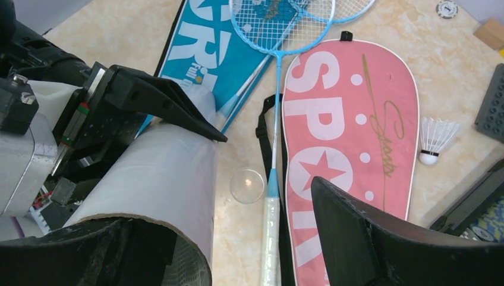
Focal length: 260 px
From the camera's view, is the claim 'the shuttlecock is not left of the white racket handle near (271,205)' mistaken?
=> no
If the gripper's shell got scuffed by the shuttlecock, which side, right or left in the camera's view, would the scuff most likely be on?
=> right
